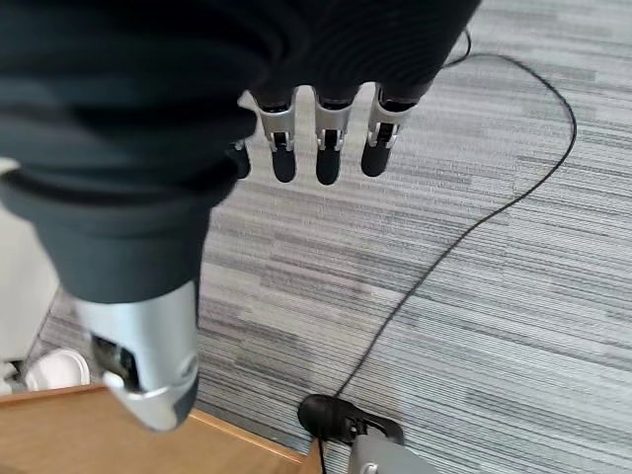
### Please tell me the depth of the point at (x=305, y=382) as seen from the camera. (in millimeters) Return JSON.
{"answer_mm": 591}

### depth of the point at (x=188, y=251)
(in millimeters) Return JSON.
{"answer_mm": 95}

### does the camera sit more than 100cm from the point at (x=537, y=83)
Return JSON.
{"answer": false}

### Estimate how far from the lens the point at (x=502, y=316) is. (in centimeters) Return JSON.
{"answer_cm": 57.1}

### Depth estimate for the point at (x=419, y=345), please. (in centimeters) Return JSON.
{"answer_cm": 57.9}

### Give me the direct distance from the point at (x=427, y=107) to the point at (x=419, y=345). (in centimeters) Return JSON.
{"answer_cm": 51.8}

